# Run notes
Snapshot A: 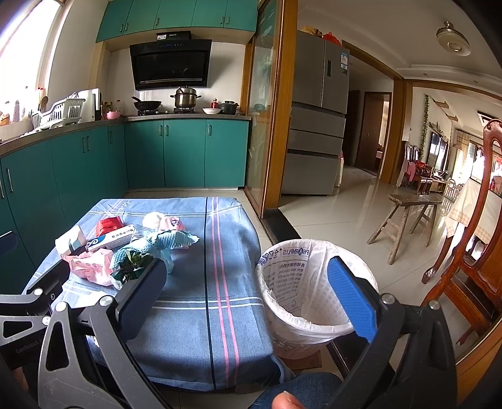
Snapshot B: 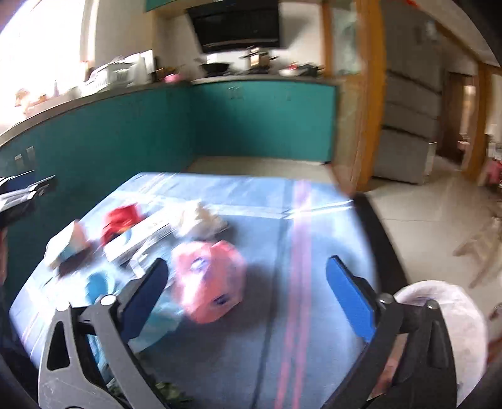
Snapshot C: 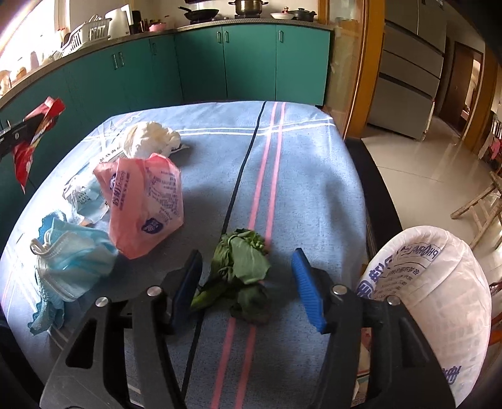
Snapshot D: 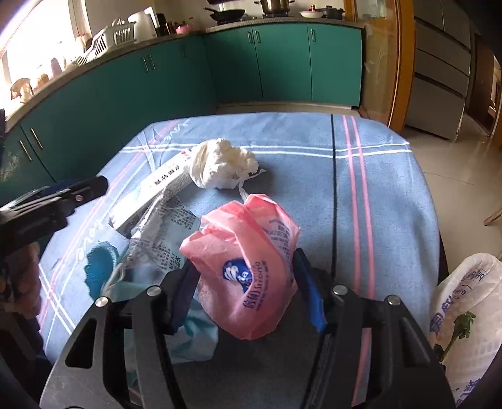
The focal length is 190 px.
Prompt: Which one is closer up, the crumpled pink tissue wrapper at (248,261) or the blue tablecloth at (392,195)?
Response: The crumpled pink tissue wrapper

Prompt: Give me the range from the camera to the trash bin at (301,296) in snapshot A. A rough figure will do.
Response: 53 cm

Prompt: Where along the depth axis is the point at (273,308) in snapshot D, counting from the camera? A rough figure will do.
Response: 9 cm

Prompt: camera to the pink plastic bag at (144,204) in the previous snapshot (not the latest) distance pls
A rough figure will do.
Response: 12 cm

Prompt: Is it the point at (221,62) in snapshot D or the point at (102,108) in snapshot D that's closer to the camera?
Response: The point at (102,108) in snapshot D

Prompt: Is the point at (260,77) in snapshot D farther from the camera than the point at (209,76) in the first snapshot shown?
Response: No

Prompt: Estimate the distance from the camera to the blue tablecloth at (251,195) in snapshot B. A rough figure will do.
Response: 37 cm

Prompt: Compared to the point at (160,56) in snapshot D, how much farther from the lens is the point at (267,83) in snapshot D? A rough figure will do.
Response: 58 cm

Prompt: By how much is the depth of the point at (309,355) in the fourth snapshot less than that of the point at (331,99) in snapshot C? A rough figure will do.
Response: 117 cm

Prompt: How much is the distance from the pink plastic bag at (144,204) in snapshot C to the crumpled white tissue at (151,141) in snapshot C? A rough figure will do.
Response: 11 cm

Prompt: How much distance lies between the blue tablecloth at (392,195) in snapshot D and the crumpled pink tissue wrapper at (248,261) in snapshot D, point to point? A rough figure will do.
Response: 18 cm

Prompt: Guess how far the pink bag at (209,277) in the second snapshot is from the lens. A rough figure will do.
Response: 16 cm

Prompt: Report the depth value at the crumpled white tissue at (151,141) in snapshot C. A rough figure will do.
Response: 19 cm

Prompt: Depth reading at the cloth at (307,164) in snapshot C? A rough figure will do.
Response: 20 cm

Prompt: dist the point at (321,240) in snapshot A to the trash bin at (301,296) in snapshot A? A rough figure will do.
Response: 93 cm

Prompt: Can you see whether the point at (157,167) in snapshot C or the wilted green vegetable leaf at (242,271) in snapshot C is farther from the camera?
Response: The point at (157,167) in snapshot C

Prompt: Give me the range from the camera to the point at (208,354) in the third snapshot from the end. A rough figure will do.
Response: 14 cm

